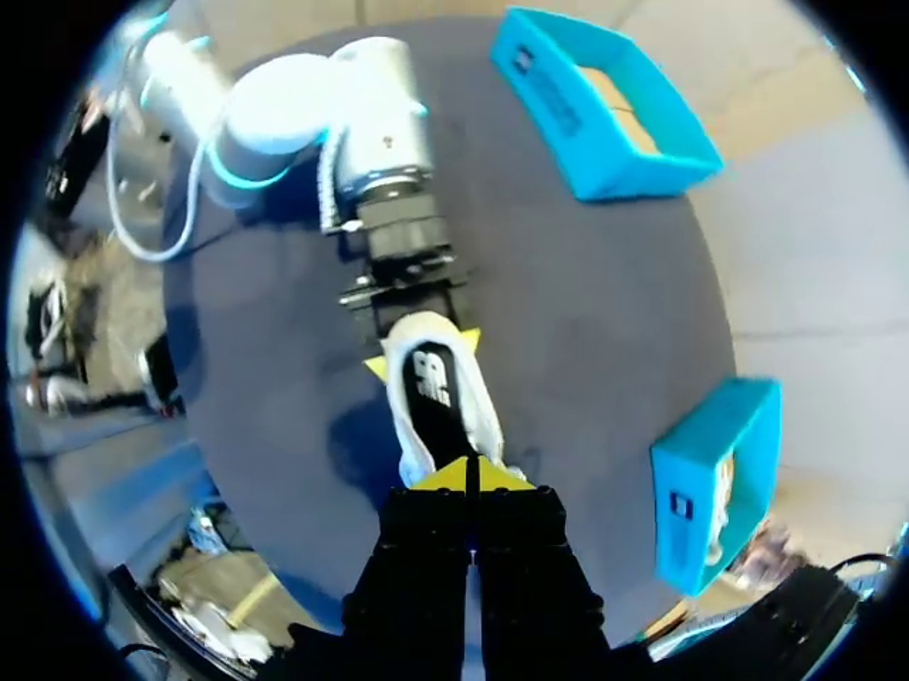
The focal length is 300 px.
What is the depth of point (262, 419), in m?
0.293
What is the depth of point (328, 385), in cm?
31.5
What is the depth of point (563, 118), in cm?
32.4
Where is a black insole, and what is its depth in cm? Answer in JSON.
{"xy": [431, 372], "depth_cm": 30.4}
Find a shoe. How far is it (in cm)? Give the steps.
Position in the image: (443, 412)
Edges: (390, 403), (485, 386)
Apparent size = √((485 - 390)² + (403 - 386)²) = 97 px
Actual size ≈ 8.8 cm
Distance = focal length · actual size / apparent size = 300 · 8.8 / 97 = 27.2 cm
